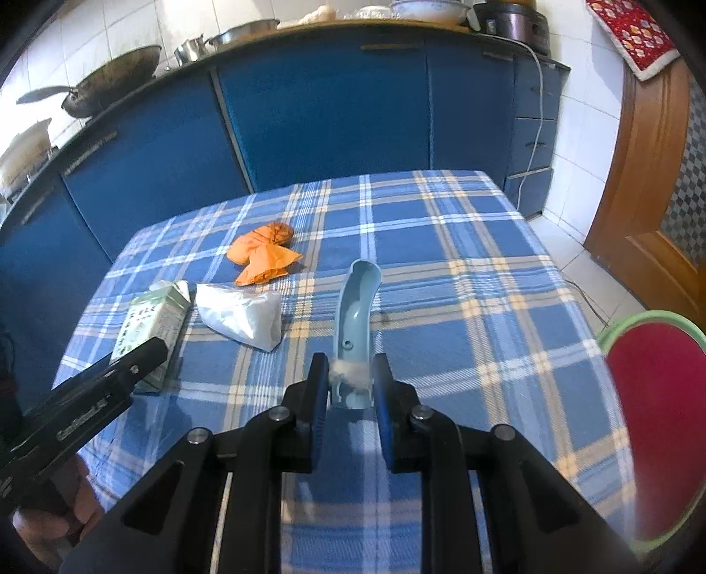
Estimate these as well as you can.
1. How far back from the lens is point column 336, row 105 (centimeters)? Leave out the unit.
46.6
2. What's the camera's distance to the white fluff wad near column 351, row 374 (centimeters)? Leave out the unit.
11.7
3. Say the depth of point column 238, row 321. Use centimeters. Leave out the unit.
16.3
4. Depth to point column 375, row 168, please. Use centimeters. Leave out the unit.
61.0
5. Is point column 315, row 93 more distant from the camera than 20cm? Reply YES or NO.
YES.
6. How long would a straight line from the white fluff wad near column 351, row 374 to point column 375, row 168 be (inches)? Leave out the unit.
23.6
